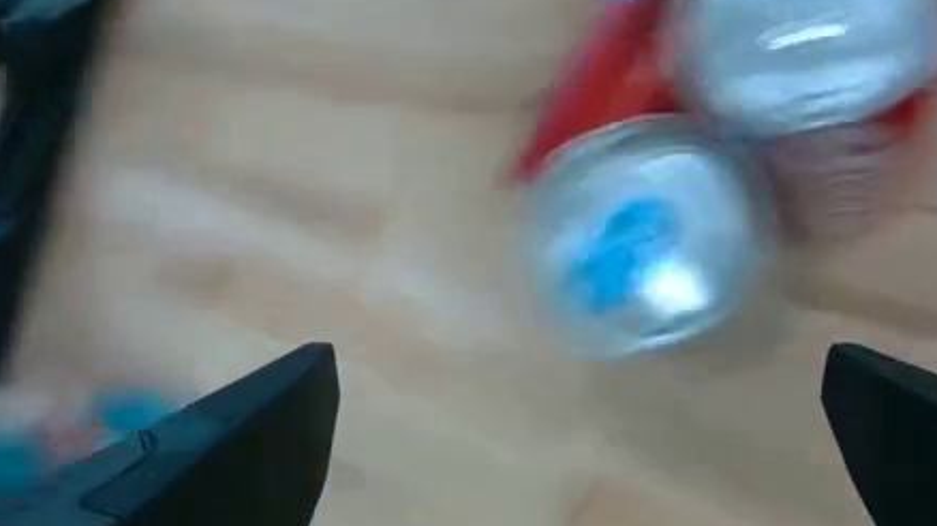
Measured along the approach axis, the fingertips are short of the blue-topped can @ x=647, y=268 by 0.046 metres.
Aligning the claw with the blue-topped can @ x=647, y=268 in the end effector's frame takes 0.014 metres to the right and 0.002 metres up.
